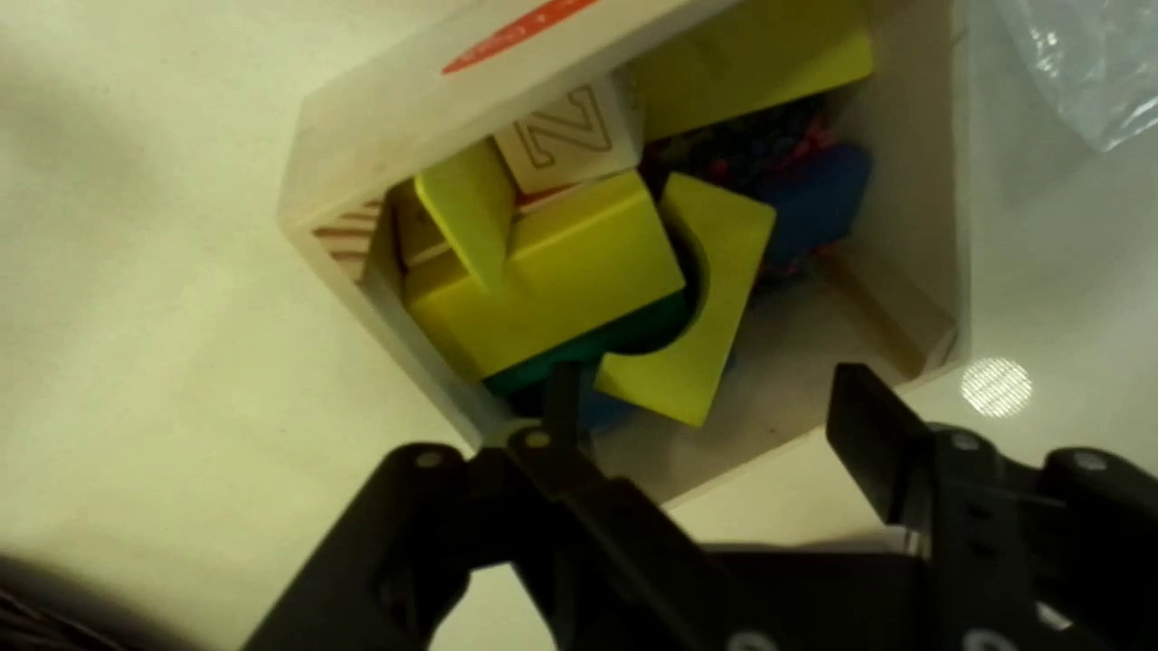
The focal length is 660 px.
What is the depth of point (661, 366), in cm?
16.8
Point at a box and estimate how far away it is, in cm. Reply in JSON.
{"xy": [406, 118], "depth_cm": 12.4}
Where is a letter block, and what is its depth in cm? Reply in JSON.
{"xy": [571, 136], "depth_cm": 14.4}
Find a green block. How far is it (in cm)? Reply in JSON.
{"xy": [588, 344], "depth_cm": 17.2}
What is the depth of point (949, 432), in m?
0.12
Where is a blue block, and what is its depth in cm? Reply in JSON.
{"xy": [818, 194], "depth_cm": 18.6}
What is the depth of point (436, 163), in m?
0.12
